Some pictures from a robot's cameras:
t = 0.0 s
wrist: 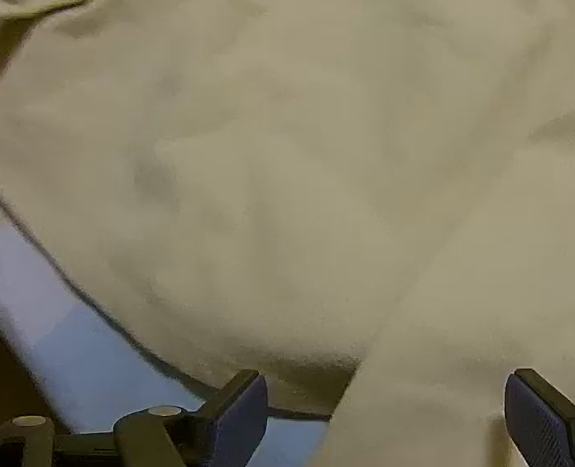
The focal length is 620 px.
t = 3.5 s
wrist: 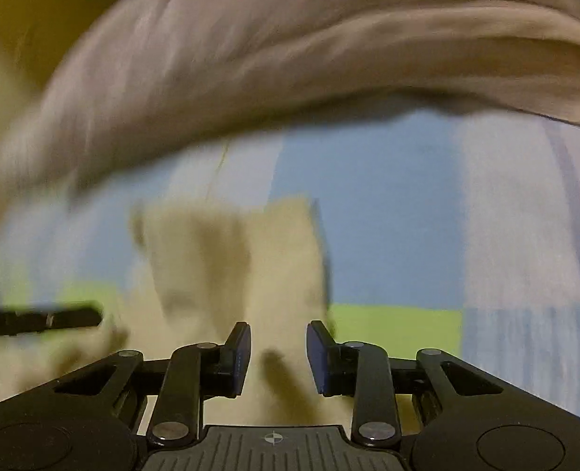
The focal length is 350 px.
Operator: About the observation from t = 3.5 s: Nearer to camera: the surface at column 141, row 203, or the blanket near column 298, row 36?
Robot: the blanket near column 298, row 36
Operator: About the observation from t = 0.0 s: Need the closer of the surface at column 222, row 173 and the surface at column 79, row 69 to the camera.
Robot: the surface at column 222, row 173
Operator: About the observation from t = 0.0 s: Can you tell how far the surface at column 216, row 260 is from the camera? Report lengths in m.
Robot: 0.260m
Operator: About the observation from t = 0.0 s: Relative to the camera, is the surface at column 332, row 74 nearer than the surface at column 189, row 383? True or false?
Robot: false
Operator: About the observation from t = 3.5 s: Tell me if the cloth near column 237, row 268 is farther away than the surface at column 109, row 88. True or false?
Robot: false
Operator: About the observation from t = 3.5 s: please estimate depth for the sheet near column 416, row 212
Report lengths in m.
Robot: 0.188m
